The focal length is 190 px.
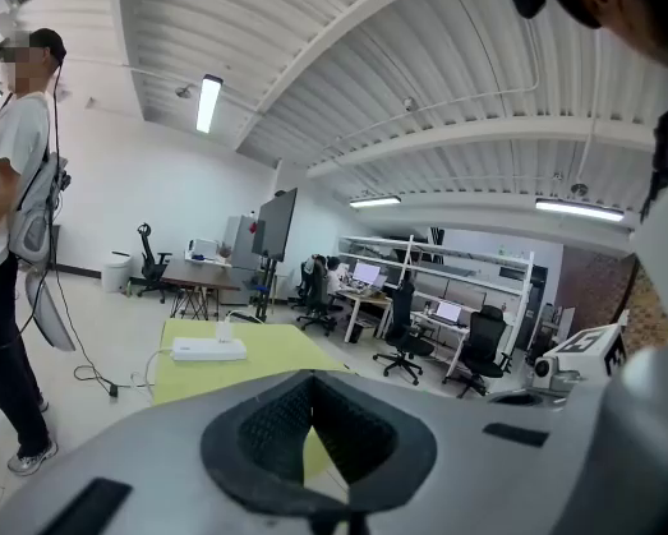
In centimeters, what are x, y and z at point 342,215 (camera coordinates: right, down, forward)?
(23.2, -130.0, 474.6)

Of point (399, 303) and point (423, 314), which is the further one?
point (423, 314)

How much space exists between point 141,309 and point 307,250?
318.7 centimetres

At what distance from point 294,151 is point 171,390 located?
3.75 m

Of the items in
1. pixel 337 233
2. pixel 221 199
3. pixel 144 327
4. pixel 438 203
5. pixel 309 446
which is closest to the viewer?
pixel 309 446

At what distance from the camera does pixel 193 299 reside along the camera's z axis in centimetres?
249.4

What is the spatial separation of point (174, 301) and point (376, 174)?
3980 mm

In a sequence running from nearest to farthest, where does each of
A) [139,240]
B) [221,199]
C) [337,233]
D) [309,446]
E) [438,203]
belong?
[309,446] < [139,240] < [221,199] < [438,203] < [337,233]

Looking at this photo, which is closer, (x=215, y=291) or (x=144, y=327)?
(x=144, y=327)

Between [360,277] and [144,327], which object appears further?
[360,277]

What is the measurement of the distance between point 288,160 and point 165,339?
391.0 cm

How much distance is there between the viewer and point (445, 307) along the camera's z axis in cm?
260.2

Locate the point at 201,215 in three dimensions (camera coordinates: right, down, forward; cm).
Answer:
(-219.5, -92.3, 274.4)

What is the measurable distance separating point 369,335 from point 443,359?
1.31 metres

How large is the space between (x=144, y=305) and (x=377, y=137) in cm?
379.2

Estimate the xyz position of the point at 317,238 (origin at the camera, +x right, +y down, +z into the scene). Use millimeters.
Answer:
(-367, -666, 4310)

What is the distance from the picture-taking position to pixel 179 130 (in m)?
2.24

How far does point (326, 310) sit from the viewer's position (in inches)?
116.75

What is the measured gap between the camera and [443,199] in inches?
127.27

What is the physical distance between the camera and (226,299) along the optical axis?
9.016 feet

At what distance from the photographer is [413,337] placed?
2240 mm

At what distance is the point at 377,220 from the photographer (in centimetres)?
464.6

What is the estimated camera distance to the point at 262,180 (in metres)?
3.39
